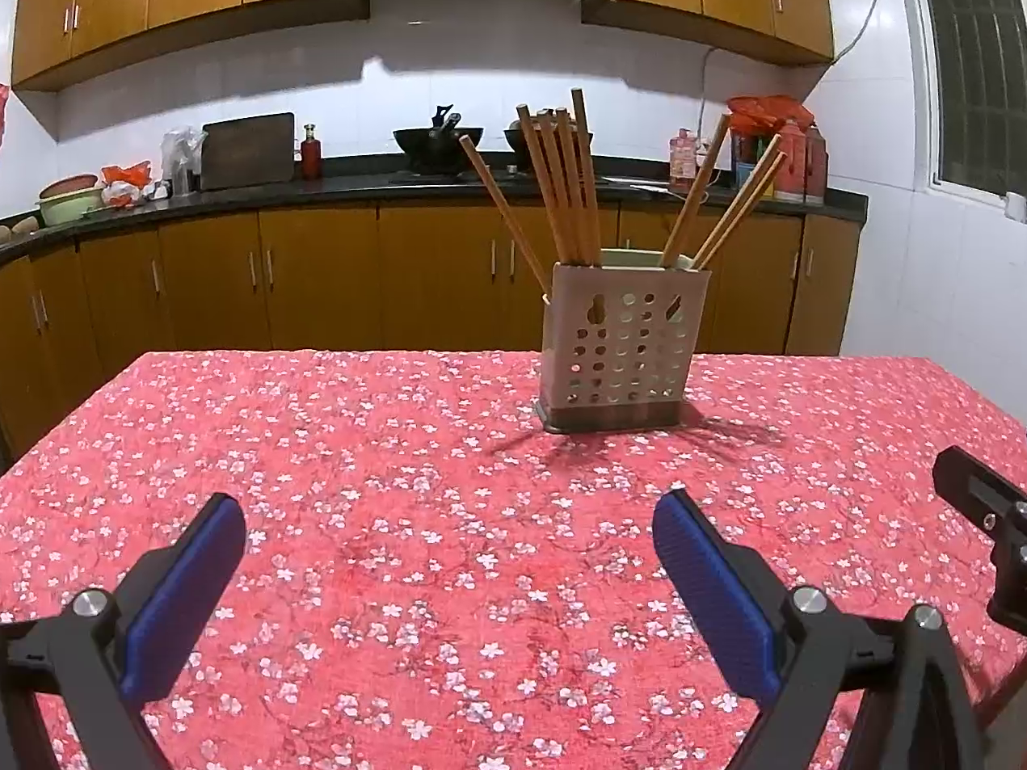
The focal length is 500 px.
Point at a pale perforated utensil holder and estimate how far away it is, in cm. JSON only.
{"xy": [616, 360], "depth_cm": 38.6}
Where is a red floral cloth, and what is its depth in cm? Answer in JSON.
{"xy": [450, 652], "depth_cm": 21.6}
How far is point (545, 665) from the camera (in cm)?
20.6
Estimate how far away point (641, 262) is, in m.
0.410
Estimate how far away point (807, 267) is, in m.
1.535
